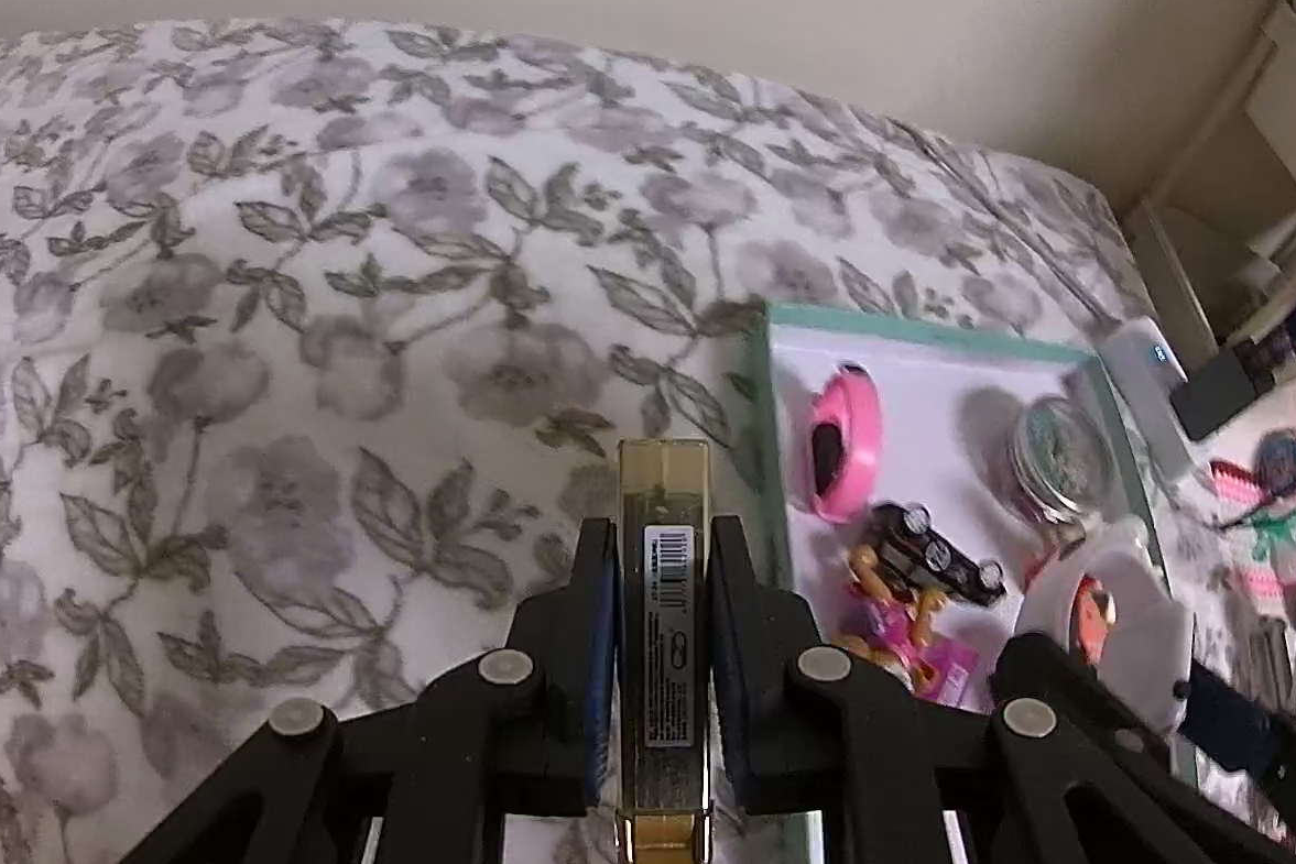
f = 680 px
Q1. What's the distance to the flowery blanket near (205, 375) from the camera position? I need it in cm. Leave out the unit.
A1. 27.6

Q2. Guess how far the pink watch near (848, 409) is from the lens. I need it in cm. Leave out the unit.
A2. 27.3

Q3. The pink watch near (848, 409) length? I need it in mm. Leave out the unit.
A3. 68

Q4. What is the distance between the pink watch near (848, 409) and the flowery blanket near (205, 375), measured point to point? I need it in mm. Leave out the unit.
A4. 297

